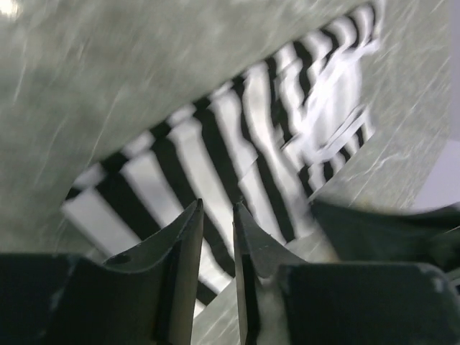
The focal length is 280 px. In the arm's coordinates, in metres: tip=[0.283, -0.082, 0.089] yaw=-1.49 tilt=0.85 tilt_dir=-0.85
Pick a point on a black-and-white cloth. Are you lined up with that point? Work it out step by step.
Black-and-white cloth: at (261, 141)
Where the gripper would land, going straight down: (157, 171)
Error right in the picture: about 0.108 m
Error up in the picture: about -0.001 m
Picture right, in the arm's axes = (cos(yaw), sin(yaw)) = (cos(-1.49), sin(-1.49)) = (0.081, -0.997)
Picture up, in the arm's axes = (-sin(yaw), cos(yaw)) = (0.997, 0.081)
Move = error right * picture right + error up * picture up = 0.108 * (0.081, -0.997) + (-0.001) * (0.997, 0.081) = (0.008, -0.108) m
Target = tip + move = (0.283, -0.082) + (0.008, -0.108) = (0.291, -0.190) m
Distance to move = sqrt(0.008^2 + (-0.108)^2) = 0.108 m
Lined up (within 0.02 m)? 0.108 >= 0.02, so no
